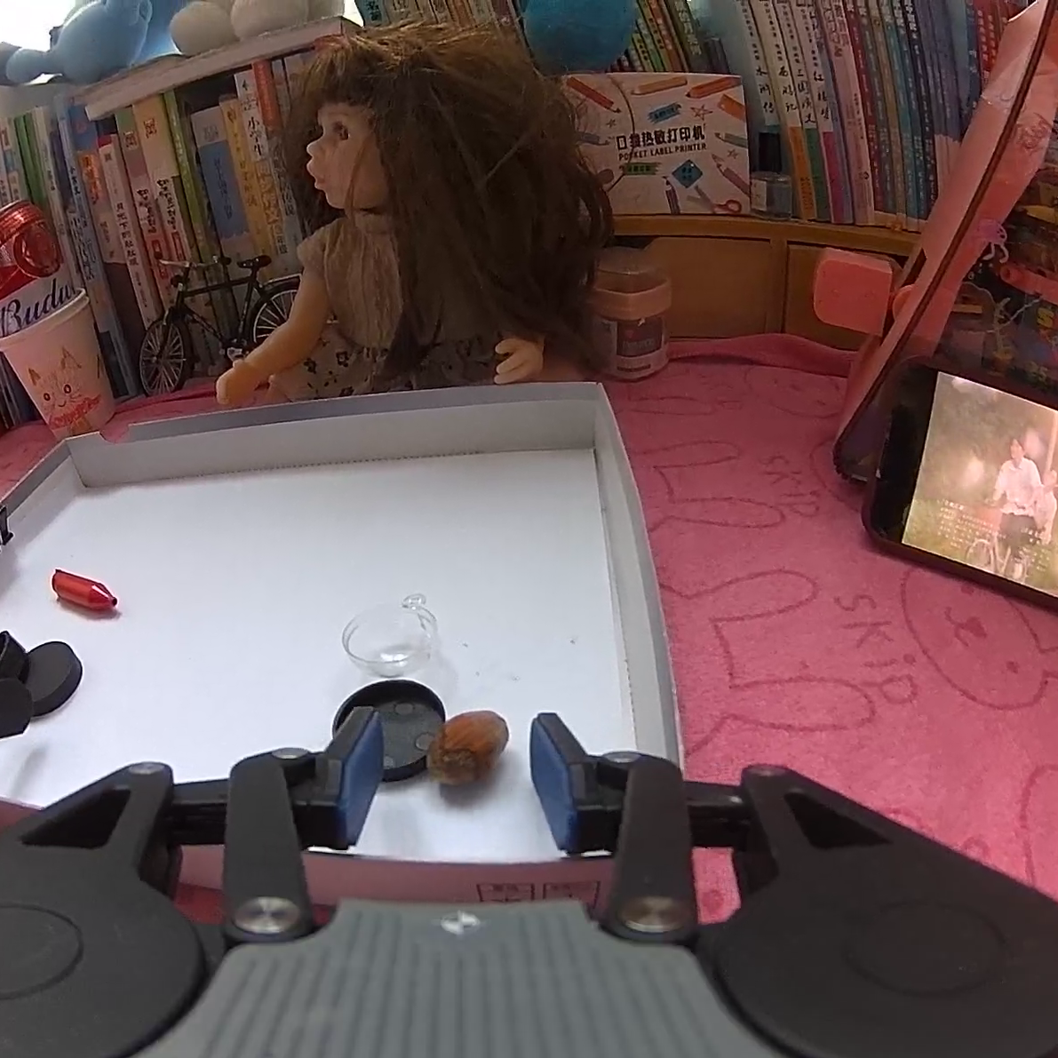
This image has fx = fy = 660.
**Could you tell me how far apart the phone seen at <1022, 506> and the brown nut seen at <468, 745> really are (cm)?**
23

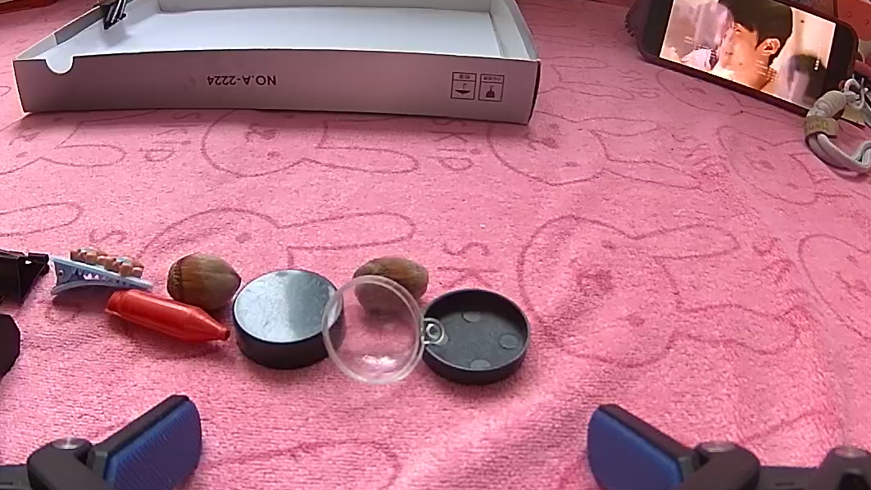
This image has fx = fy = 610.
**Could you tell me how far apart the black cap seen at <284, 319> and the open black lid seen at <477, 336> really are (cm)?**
6

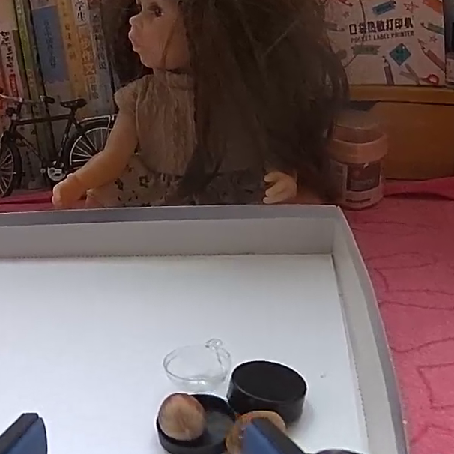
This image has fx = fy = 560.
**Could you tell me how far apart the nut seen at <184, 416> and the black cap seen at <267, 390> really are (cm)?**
4

